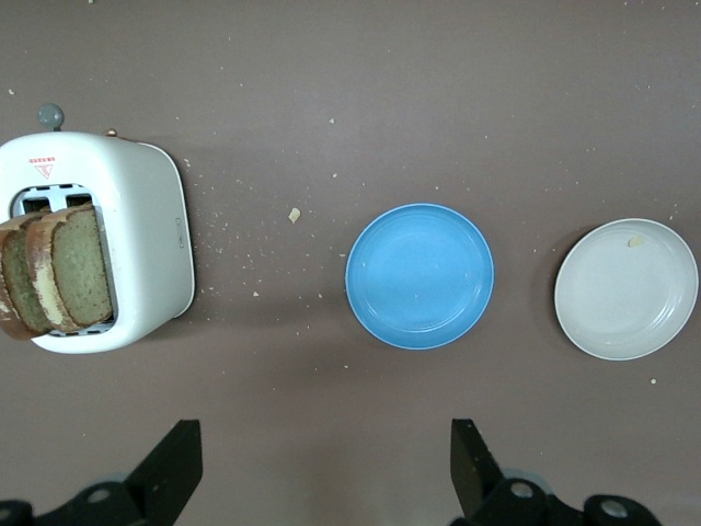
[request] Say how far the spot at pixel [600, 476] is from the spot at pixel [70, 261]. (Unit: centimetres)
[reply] 75.5 cm.
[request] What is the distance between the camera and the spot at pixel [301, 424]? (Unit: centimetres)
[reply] 62.1 cm.
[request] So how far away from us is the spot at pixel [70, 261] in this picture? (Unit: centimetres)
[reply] 36.4 cm.
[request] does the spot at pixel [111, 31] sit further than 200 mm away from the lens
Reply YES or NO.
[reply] YES.
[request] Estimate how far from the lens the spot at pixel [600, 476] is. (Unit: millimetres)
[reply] 643 mm.
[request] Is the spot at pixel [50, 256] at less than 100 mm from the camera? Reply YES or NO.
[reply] NO.
